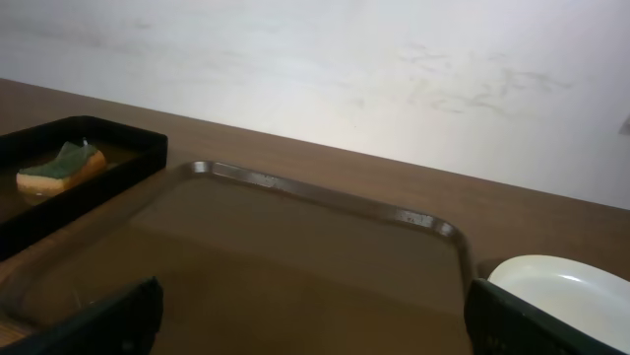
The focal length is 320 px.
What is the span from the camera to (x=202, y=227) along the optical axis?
381mm

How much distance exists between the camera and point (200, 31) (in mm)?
599

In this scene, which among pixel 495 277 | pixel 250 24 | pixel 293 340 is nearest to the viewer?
pixel 293 340

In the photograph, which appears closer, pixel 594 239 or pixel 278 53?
pixel 594 239

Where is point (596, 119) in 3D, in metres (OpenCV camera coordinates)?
(0.458, -0.091, 0.510)

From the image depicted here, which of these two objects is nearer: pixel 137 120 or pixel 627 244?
pixel 627 244

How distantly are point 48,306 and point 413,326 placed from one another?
1.051ft

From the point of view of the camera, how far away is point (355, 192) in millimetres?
493

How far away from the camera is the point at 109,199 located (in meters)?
0.40

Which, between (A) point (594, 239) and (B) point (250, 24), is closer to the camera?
(A) point (594, 239)

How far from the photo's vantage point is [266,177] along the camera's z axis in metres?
0.49

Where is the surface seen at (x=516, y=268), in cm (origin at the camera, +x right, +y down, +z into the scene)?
(22.3, 10.1, 34.5)

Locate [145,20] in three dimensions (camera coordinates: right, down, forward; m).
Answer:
(-0.324, -0.303, 0.615)

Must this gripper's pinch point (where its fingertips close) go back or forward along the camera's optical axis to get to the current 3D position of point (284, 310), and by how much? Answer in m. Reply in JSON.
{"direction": "forward", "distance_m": 0.198}

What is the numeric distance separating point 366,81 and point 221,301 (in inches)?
17.09

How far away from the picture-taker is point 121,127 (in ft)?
1.67

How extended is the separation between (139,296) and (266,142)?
0.55 m

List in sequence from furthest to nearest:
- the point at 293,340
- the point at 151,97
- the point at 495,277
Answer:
the point at 151,97 → the point at 495,277 → the point at 293,340

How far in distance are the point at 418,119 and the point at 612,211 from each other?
36.1 cm

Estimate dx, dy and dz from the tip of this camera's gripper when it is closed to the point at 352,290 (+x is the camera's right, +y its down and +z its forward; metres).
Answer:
(0.041, 0.081, 0.228)

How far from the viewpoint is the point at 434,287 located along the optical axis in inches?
13.31

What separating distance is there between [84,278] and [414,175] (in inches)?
19.42

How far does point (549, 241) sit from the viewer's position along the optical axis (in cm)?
44.1

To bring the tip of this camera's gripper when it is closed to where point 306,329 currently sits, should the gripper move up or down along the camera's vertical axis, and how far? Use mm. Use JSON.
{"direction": "down", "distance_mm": 99}

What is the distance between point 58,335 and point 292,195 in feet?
1.33

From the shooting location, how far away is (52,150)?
19.23 inches

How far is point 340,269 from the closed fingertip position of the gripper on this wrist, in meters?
0.26
